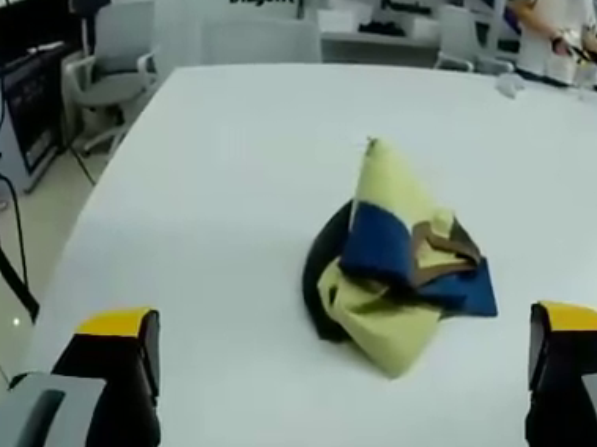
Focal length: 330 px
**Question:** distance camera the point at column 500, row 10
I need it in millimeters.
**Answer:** Close to 1856 millimeters.

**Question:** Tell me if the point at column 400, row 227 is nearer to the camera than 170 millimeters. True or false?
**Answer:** false

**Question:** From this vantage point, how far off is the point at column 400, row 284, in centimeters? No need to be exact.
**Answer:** 28 centimeters from the camera.

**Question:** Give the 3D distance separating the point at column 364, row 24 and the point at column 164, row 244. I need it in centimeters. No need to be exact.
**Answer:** Looks like 229 centimeters.

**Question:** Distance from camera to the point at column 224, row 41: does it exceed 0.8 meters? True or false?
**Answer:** true

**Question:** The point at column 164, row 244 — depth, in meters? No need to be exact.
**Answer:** It's 0.39 meters away.

